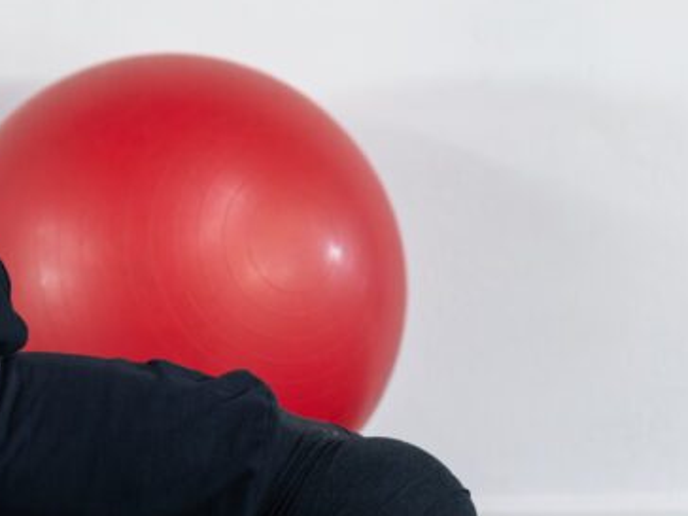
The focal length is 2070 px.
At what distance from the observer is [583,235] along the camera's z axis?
14.5 feet

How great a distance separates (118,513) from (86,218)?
1.08m

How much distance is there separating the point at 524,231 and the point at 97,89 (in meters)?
1.11

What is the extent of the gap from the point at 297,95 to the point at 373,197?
0.80ft

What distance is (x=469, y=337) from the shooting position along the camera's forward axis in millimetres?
4398

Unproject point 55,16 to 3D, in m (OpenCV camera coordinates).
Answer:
(-0.60, -0.51, 4.32)

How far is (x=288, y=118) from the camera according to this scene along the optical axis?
3.69 metres

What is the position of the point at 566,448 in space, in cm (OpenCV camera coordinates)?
(47, 40, 441)

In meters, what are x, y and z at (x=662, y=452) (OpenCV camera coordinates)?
(0.67, 0.41, 4.42)

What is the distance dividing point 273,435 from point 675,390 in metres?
2.00

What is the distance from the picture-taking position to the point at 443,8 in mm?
4367

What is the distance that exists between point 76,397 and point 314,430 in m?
0.31

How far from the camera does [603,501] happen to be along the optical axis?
4407 millimetres

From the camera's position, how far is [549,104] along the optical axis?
14.4 ft

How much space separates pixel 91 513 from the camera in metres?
2.50

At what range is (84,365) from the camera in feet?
8.54

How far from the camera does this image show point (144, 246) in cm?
346
